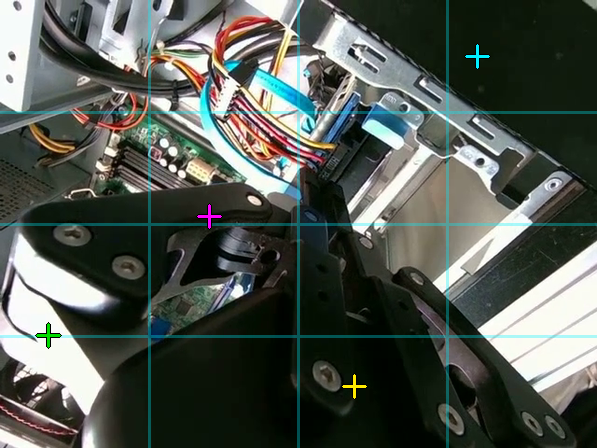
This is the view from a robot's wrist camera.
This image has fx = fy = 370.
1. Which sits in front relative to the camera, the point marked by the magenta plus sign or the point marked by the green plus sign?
the point marked by the green plus sign
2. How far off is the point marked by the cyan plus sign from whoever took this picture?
10.8 centimetres
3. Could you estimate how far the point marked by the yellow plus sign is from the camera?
6.6 centimetres
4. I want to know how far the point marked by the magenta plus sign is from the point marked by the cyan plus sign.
9.0 centimetres
